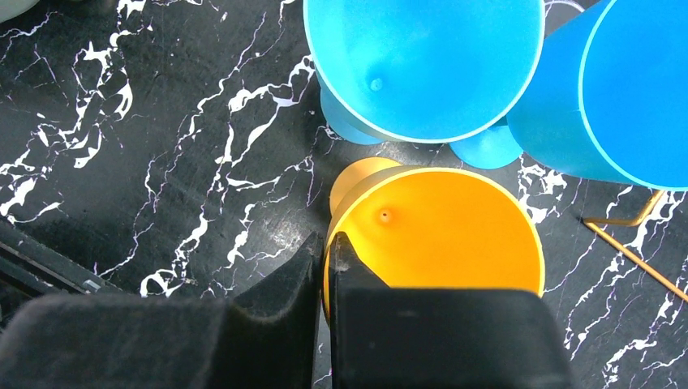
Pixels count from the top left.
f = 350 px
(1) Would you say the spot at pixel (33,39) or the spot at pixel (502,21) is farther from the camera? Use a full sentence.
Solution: Comparing the spot at pixel (33,39) with the spot at pixel (502,21), the object at greater depth is the spot at pixel (33,39).
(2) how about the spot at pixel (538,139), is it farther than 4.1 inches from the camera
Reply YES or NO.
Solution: YES
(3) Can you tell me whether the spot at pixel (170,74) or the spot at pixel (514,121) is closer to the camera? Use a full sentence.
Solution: Of the spot at pixel (170,74) and the spot at pixel (514,121), the one in front from the camera's view is the spot at pixel (514,121).
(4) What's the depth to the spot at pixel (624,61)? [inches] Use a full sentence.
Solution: In this image, the depth of the spot at pixel (624,61) is roughly 7.1 inches.
